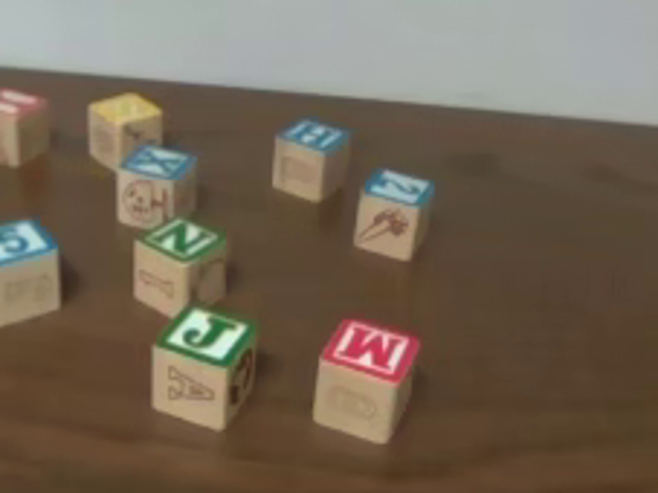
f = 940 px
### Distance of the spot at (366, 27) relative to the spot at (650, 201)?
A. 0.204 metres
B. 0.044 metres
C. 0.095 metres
A

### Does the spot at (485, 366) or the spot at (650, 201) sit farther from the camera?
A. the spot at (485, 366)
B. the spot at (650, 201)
B

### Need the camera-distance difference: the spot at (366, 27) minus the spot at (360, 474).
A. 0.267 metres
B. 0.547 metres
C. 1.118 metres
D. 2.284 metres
A

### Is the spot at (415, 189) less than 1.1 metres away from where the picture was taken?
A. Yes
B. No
A

